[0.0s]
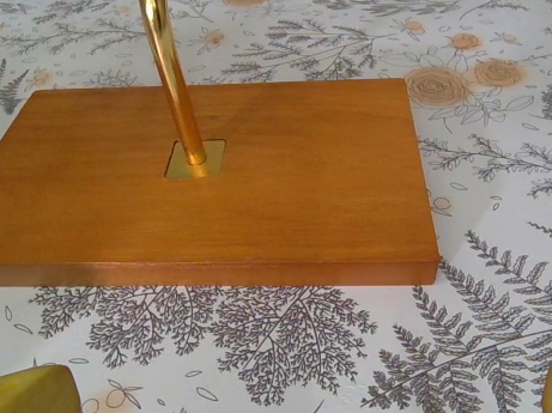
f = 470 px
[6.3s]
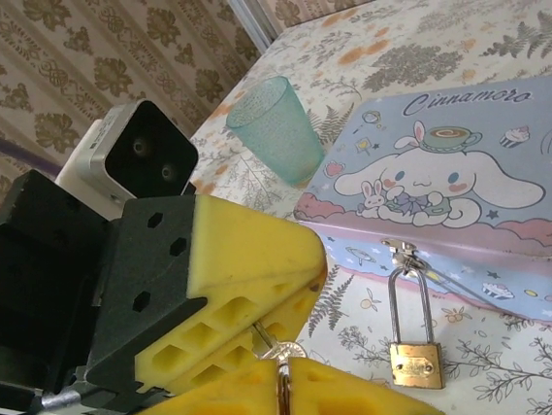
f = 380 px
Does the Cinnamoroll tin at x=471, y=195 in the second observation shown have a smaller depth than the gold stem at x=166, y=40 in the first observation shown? no
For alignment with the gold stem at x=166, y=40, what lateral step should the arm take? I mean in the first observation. left by 5.3 cm
